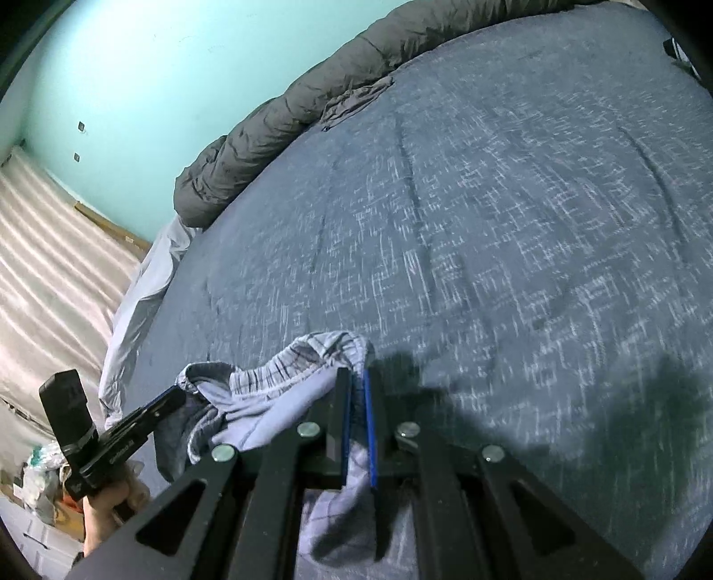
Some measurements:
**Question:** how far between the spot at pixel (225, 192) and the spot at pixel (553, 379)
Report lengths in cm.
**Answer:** 100.4 cm

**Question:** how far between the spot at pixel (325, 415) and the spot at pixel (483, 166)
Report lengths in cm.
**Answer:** 20.9 cm

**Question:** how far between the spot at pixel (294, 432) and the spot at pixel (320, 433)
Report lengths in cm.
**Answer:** 0.8 cm

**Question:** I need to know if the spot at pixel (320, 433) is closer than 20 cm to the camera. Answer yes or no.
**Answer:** yes

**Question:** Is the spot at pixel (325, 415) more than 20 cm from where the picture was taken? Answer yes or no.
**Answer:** no

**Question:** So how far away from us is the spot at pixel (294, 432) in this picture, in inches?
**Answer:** 3.1 in

